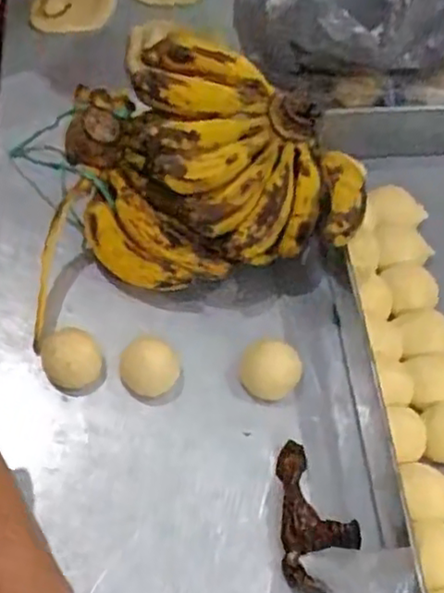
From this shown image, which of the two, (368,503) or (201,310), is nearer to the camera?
(368,503)

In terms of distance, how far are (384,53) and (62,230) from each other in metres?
0.39

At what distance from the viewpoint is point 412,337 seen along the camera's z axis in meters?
0.63

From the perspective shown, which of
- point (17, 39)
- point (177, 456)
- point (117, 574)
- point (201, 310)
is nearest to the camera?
point (117, 574)

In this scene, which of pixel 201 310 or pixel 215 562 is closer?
pixel 215 562

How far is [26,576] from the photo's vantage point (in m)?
0.41

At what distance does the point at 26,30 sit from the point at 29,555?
672 millimetres

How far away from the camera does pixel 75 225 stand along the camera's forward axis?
646 mm

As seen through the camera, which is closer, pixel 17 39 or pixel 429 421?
pixel 429 421

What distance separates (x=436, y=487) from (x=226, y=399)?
0.20 m

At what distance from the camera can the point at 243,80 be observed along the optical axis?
0.66m

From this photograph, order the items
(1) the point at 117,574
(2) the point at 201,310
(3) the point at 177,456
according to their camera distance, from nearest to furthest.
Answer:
(1) the point at 117,574 → (3) the point at 177,456 → (2) the point at 201,310

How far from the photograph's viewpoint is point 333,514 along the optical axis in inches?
20.99

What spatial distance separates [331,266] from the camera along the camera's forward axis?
2.135 ft

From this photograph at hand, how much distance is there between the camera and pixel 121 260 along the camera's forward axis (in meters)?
0.64

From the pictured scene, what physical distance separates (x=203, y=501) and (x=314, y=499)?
95mm

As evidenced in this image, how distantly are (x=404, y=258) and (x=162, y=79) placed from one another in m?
0.29

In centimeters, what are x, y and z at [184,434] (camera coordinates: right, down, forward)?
(-3.3, 12.6, 57.2)

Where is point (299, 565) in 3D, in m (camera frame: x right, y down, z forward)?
(0.063, 0.214, 0.492)

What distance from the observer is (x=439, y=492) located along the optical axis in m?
0.55

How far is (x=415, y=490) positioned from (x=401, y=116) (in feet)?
1.30

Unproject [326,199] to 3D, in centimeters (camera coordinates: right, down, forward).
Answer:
(9.1, -8.2, 62.5)

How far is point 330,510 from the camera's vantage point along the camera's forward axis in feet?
1.75
